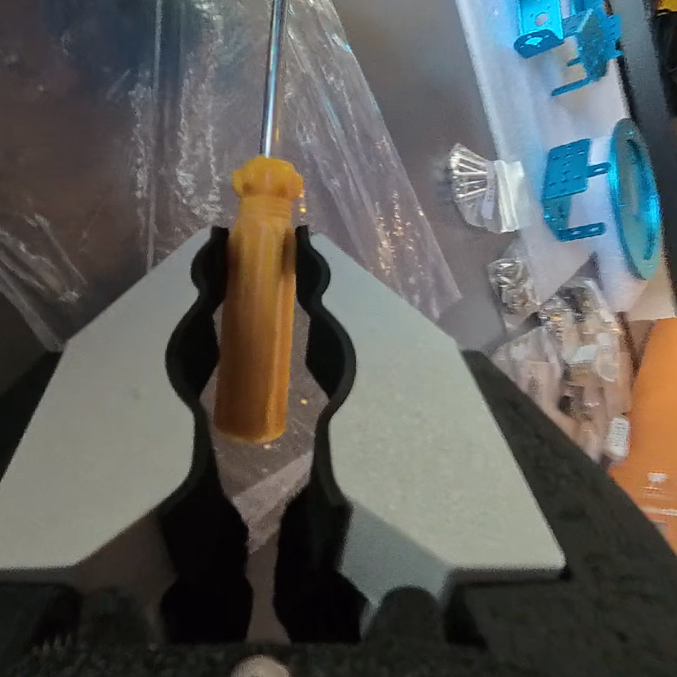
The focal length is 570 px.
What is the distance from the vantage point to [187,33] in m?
0.164

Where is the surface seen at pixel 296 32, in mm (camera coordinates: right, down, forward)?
(-17, -113, 202)

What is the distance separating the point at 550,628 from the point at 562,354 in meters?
0.312

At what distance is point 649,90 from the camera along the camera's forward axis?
1106 mm

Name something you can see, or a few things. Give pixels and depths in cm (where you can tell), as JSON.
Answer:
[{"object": "screwdriver", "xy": [253, 324], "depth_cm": 13.0}, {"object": "clear plastic bag", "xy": [1, 28]}]

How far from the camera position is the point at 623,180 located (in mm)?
422

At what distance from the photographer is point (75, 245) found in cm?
13.3

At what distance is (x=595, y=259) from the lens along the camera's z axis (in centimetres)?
42.9

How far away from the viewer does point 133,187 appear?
147 mm

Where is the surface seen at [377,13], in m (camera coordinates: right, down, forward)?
(0.015, -0.144, 0.245)

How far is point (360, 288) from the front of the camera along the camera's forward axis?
111mm

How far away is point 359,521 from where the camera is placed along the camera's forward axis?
0.235 ft
